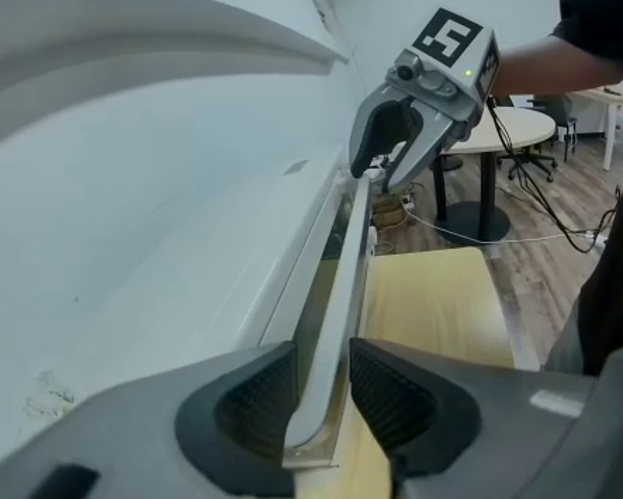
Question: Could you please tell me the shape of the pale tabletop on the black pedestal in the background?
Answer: Round

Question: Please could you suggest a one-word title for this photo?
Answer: Teamwork

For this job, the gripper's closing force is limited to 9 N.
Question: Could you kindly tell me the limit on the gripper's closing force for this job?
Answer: 9 N

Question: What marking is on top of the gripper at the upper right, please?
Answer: A black-and-white square fiducial-style pattern

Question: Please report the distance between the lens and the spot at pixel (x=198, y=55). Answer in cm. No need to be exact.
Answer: 48

